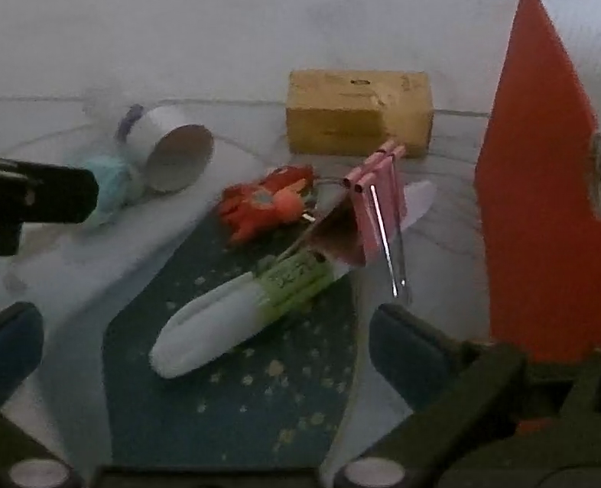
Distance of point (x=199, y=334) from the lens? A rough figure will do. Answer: 20 centimetres
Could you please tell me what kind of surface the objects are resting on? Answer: A pale surface with a dark, speckled patterned area
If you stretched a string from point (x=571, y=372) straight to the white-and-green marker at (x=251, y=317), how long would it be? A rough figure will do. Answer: 13 centimetres
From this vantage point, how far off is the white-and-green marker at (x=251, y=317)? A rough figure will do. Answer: 20 centimetres
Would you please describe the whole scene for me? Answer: Several small objects are spread over a pale surface with a dark, speckled area, including a white-and-green marker-like object, a pink clip with metal handles and a small orange-red figure. Behind them are a yellowish-brown block and a white cup-like object lying on its side near something light blue. A large red object stands on the right, and dark gripper parts show at the edges.
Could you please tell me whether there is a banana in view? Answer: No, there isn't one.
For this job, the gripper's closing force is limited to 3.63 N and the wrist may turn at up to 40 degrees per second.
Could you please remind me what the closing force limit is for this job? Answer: The gripper's closing force is limited to 3.63 N.
